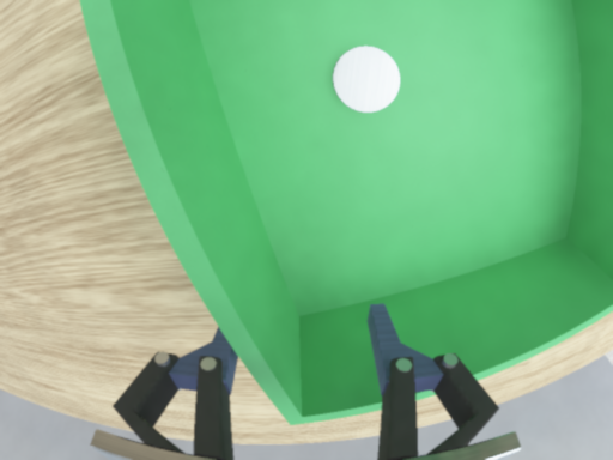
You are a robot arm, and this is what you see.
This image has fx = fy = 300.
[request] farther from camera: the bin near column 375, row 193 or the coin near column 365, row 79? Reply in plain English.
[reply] Of the two, the bin near column 375, row 193 and the coin near column 365, row 79, the farther is the bin.
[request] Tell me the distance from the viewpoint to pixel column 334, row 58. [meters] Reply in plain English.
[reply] The camera sees pixel column 334, row 58 at a depth of 0.096 meters.
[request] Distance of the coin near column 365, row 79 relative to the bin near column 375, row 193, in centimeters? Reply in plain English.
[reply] distance from the bin near column 375, row 193 to the coin near column 365, row 79 is roughly 4.7 centimeters
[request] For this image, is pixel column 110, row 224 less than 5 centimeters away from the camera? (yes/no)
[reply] No
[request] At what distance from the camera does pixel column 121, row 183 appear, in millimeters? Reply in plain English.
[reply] Pixel column 121, row 183 is at a depth of 118 millimeters.
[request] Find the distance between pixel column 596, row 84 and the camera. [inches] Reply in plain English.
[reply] In camera coordinates, pixel column 596, row 84 has a depth of 3.3 inches.
